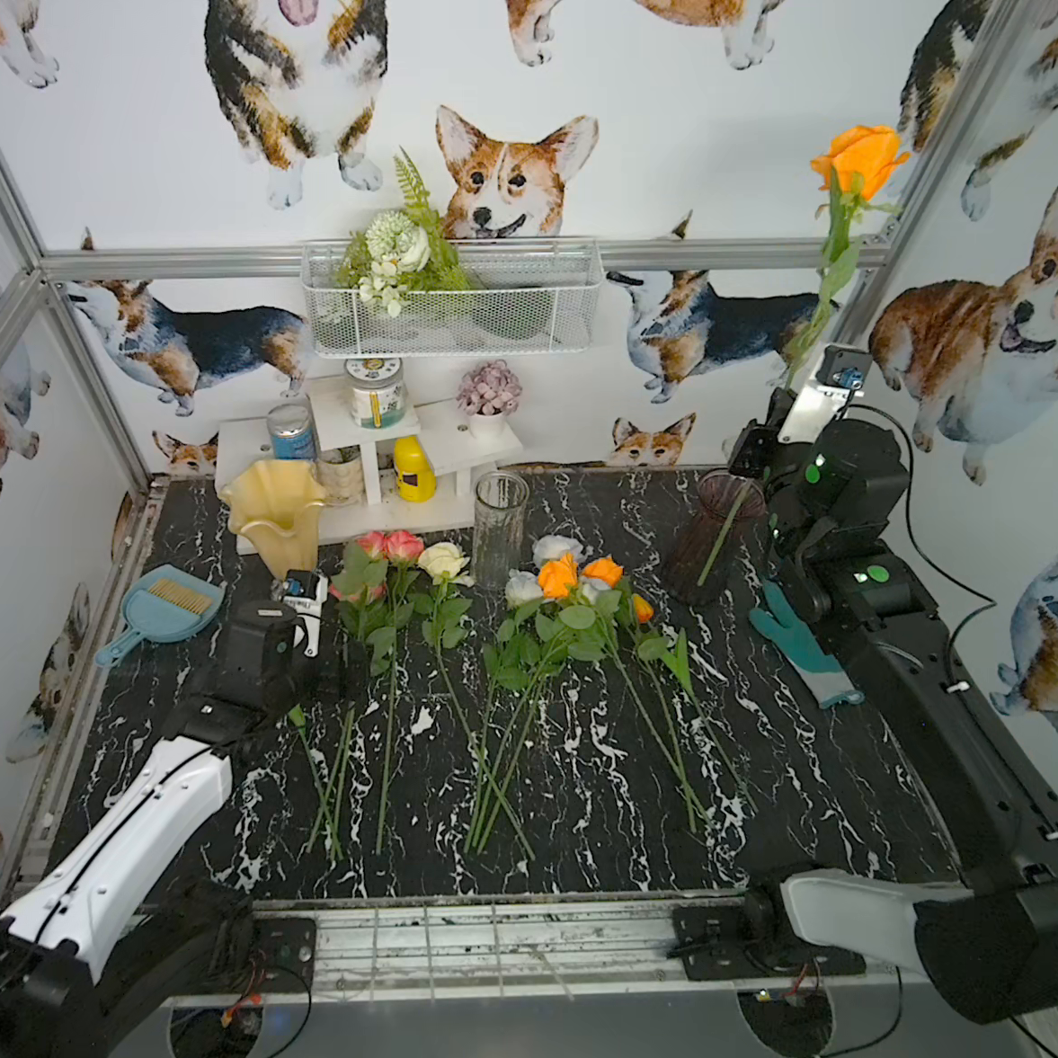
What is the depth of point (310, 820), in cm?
84.4
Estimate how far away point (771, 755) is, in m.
0.90
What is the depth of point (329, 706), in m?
0.95
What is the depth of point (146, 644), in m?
1.01
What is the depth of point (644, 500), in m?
1.20
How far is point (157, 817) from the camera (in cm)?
50.2
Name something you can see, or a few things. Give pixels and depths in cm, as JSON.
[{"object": "cream rose", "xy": [443, 565], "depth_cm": 105.9}, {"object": "yellow bottle", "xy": [417, 478], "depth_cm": 112.2}, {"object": "white wooden shelf", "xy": [418, 473], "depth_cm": 111.2}, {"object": "woven small jar", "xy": [341, 470], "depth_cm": 113.7}, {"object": "clear glass cylinder vase", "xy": [500, 506], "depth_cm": 94.1}, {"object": "teal dustpan with brush", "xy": [164, 603], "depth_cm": 105.2}]
